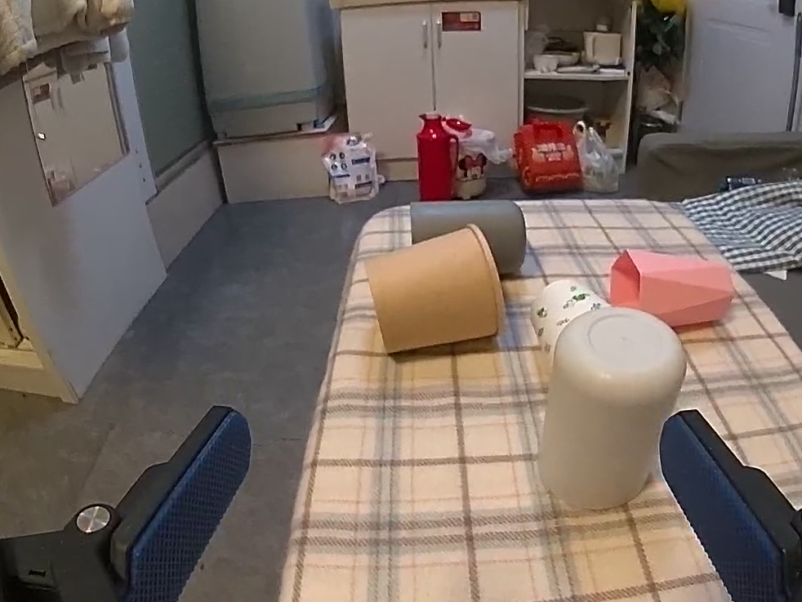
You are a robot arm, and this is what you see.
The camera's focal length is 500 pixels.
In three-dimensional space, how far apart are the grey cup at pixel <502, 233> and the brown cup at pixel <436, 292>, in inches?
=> About 4.7 in apart.
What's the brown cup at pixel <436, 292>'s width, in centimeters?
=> I'd say 9.0 cm.
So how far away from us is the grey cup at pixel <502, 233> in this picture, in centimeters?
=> It's roughly 44.9 cm from the lens.
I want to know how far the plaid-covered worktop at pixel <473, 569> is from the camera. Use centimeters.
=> I'd say 23.4 cm.
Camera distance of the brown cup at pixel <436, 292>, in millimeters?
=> It's roughly 354 mm from the lens.
